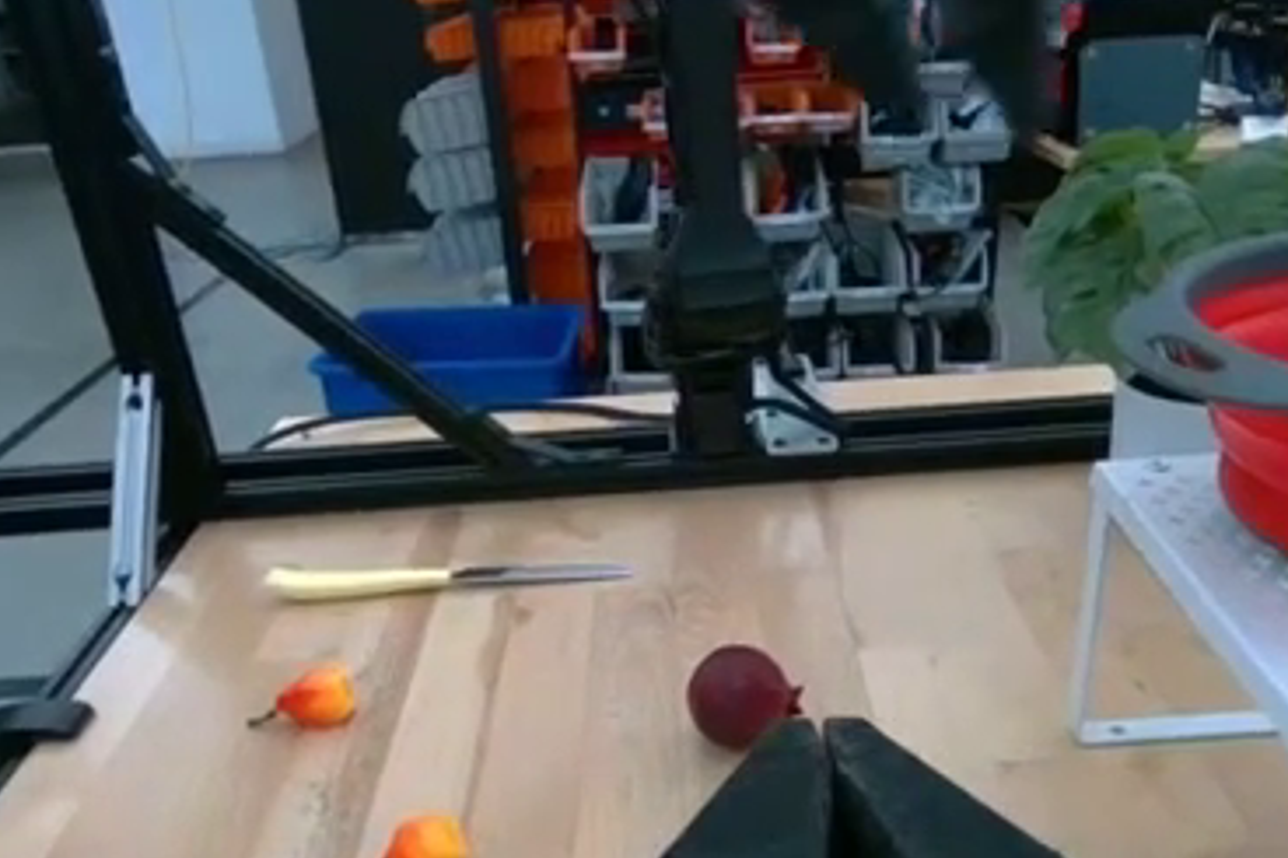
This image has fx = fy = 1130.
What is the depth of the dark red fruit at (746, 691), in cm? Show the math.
True size ≈ 4.5 cm
Edge pixels: (705, 733), (774, 664)
Size in the image = √((774 - 705)² + (733 - 664)²) = 98 px
Distance = focal length × true size / size in the image = 1130 × 4.5 / 98 = 51.9 cm
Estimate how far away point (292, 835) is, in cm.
49.4
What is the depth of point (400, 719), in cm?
56.4
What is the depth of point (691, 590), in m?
0.66
